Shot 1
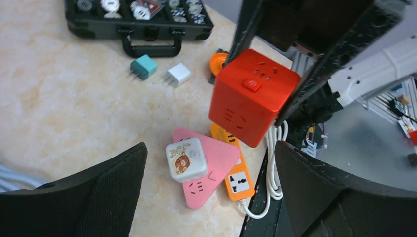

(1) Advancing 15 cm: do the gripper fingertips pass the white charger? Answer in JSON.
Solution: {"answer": true}
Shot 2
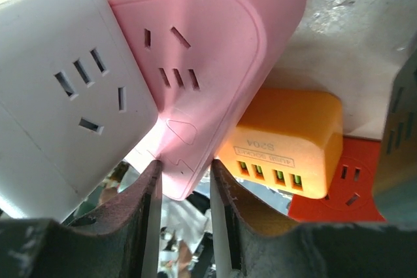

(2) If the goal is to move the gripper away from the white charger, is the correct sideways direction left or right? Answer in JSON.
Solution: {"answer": "right"}
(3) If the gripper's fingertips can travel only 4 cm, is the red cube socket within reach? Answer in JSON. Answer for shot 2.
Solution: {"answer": false}
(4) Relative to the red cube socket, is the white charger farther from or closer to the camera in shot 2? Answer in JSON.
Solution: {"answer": "closer"}
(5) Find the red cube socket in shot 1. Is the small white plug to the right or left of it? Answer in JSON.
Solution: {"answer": "left"}
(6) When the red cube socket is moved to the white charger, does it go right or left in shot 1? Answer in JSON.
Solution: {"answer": "left"}
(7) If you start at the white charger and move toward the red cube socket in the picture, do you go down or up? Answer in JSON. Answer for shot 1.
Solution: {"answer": "up"}
